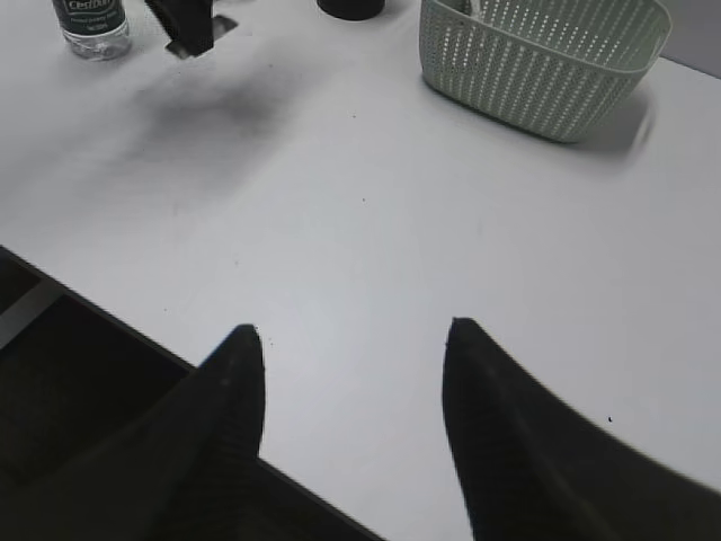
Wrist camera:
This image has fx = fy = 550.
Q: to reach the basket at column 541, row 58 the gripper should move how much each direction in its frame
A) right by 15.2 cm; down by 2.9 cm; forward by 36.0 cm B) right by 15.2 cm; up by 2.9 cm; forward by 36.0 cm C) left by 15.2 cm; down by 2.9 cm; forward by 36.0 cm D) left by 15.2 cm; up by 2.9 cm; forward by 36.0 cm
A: B)
